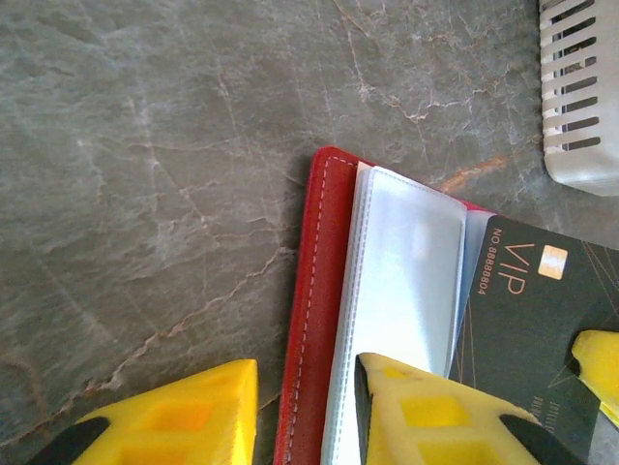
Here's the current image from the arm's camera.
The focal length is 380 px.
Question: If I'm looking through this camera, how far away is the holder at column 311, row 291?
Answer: About 101 millimeters

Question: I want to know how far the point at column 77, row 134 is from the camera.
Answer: About 77 millimeters

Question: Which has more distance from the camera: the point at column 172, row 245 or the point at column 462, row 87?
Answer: The point at column 462, row 87

